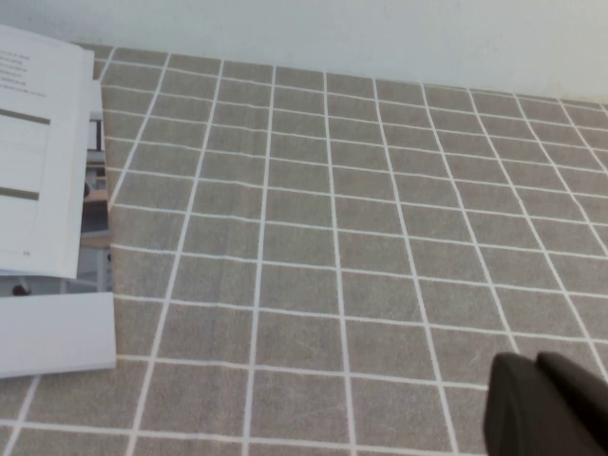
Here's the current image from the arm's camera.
measured depth of the surface at x=332, y=199 ... 412 mm
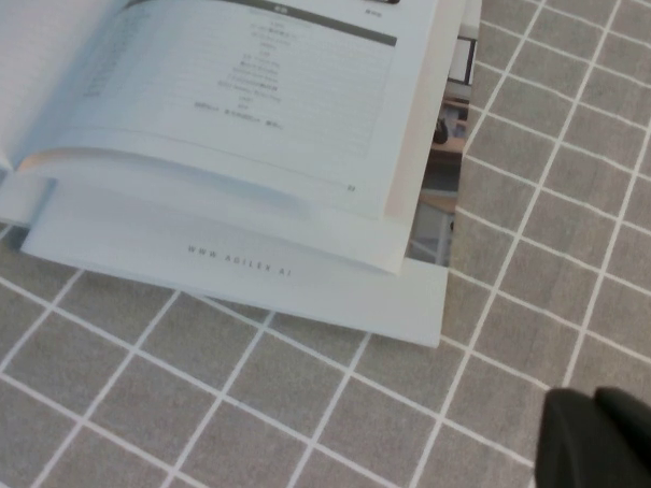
measured depth of the surface at x=156, y=382 ... 312 mm
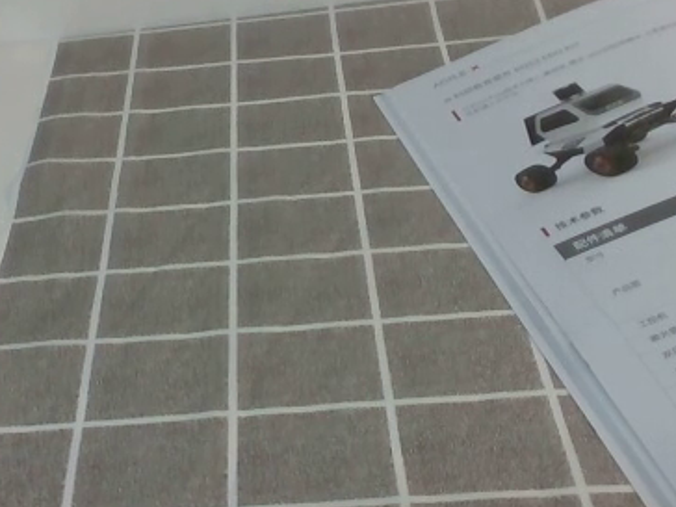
measured depth of the surface at x=218, y=441 ... 356 mm
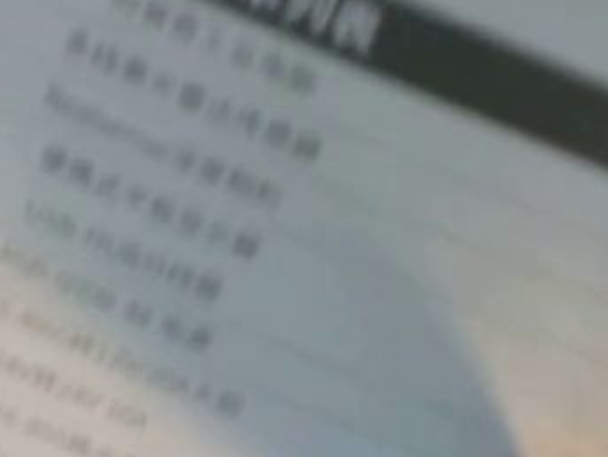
measured depth of the surface at x=503, y=269 ... 108 mm
